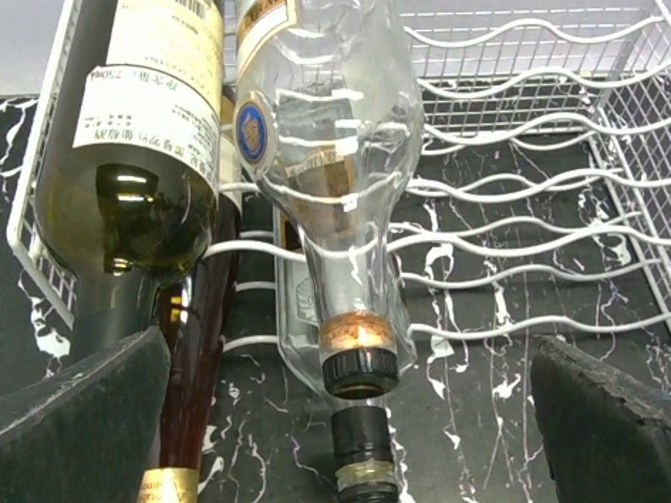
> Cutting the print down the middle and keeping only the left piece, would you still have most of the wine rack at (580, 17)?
No.
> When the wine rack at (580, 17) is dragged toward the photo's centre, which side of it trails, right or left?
Right.
